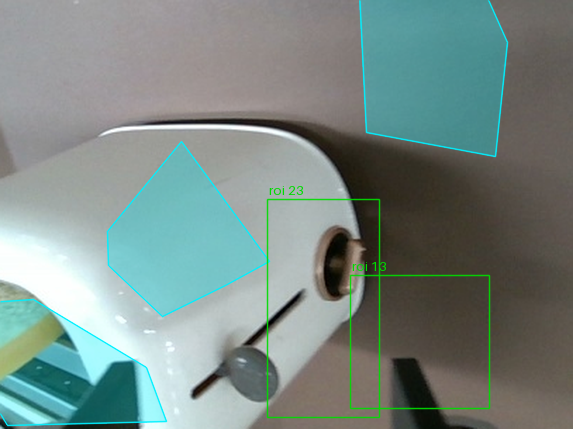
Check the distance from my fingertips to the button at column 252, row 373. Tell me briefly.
Something like 6.6cm.
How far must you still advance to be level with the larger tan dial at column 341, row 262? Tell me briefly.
Roughly 13.4cm ahead of the tips.
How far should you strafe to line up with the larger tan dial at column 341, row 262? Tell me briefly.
Something like 2.9cm to the right.
